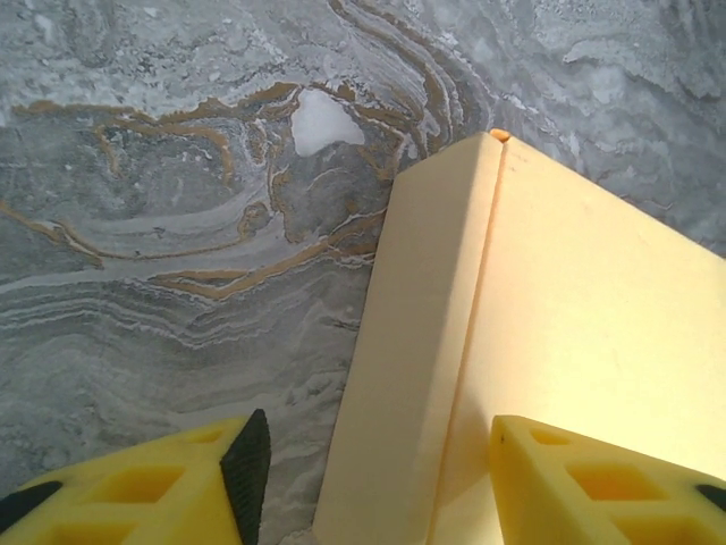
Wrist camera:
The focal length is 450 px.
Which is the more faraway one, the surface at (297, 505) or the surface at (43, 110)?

the surface at (297, 505)

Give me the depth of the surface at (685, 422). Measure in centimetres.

12.6 centimeters

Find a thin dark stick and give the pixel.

no thin dark stick in view

